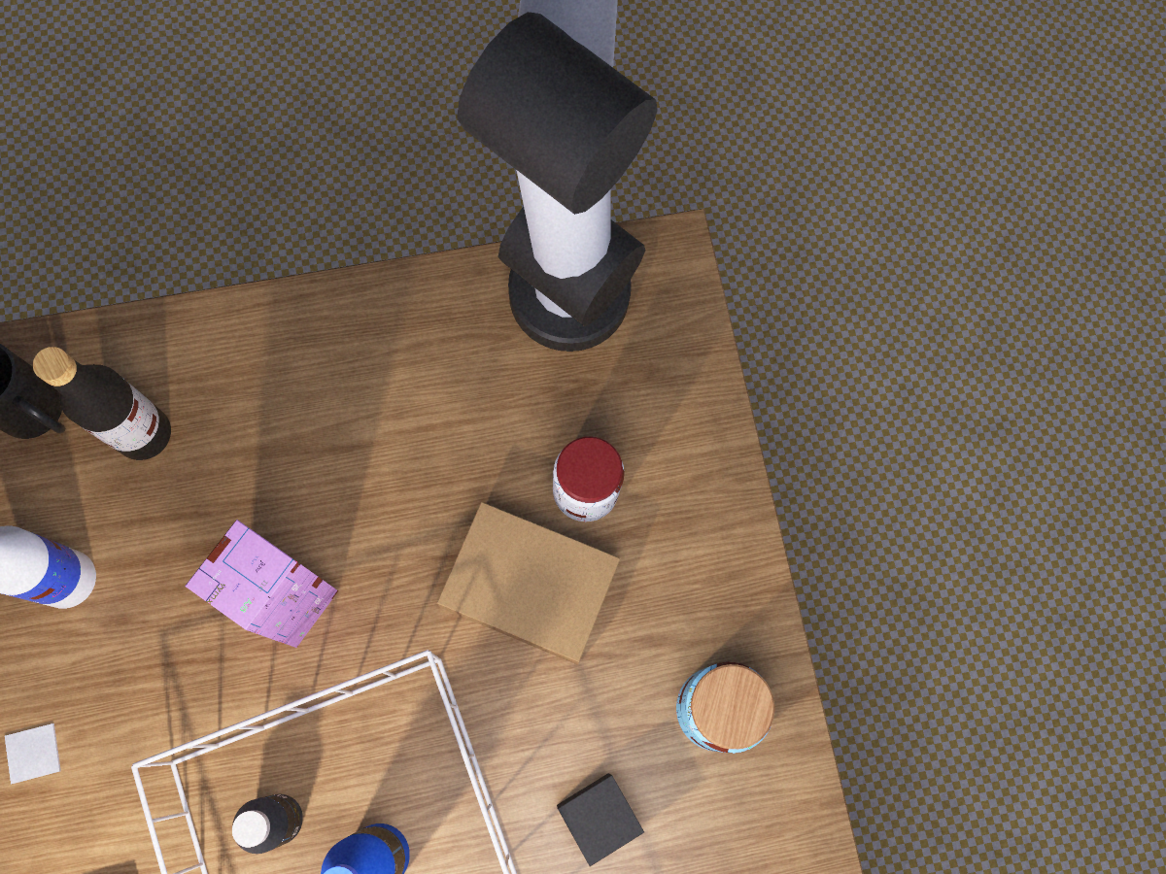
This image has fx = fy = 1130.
1. What's the depth to the jar at <587, 479>? Reply in plain English.
Approximately 1092 millimeters.
2. I need to know: is the bottle at <266, 823> over 1600 millimeters from the camera? Yes or no?
no
3. I'd like to know which is nearer the camera: the box at <261, 587> or the mug at <26, 399>. Reply in plain English.
The box is closer to the camera.
4. What distance separates pixel <1009, 281> from the camera? Reply in plain English.
It's 2136 millimeters away.
5. I'd like the distance from the camera to pixel <29, 392>. Reply in plain English.
I'd say 1122 millimeters.
6. How far is the bottle at <266, 823> to the jar at <587, 479>? Reply in plain English.
Roughly 422 millimeters in a straight line.
7. Which one is closer to the lens, pixel <660, 295> or pixel <15, 591>, in this image? Reply in plain English.
That's pixel <15, 591>.
8. what is distance of pixel <800, 823> to the camera
Reply in plain English.
1119 millimeters from the camera.
